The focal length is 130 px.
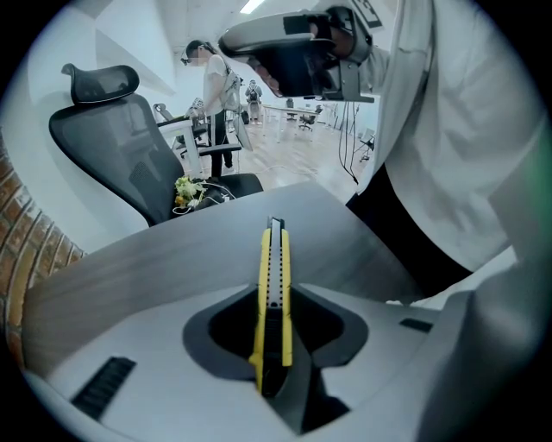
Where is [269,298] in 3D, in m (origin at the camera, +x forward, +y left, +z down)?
(0.098, 0.004, 0.064)

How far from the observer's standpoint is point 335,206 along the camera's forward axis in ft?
0.628

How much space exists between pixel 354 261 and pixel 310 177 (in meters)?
1.890

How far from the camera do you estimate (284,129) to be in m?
3.762

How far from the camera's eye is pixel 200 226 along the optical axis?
0.144 m

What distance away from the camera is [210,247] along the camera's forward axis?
0.127 m

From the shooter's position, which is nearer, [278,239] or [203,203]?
[278,239]

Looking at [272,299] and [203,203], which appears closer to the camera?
[272,299]

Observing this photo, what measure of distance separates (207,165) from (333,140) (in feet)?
12.163

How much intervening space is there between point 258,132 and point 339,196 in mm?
3107

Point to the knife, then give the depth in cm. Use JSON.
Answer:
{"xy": [273, 258], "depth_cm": 11.6}

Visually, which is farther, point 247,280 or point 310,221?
point 310,221

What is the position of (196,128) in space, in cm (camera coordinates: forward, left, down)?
(168.7, 129.2, -152.0)

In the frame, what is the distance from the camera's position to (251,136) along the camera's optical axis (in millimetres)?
3001

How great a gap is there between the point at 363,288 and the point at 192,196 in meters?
0.714

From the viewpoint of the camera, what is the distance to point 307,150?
2587 mm

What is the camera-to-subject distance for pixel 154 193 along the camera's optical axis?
382mm

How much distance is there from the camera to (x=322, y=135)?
146.97 inches
